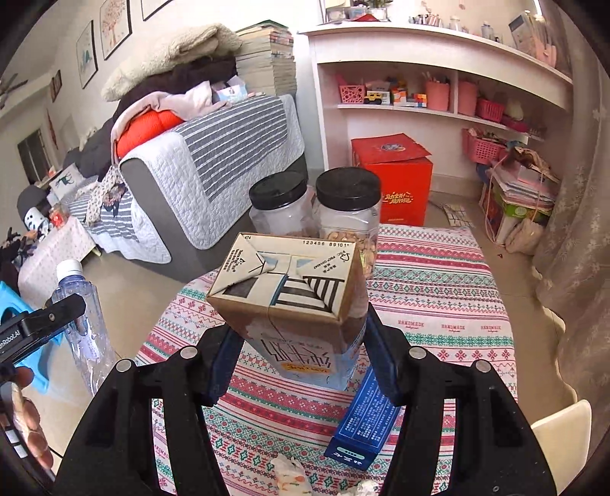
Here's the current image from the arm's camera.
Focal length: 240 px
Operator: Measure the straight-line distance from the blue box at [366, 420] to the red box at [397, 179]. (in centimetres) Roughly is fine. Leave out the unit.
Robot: 73
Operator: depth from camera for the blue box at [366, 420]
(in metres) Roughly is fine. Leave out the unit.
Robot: 0.19
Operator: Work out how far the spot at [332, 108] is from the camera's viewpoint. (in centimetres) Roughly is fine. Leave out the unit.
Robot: 74
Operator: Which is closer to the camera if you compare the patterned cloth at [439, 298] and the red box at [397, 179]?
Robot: patterned cloth
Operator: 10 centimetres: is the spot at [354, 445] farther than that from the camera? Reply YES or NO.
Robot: YES
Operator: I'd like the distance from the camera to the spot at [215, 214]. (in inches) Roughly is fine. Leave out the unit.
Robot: 24
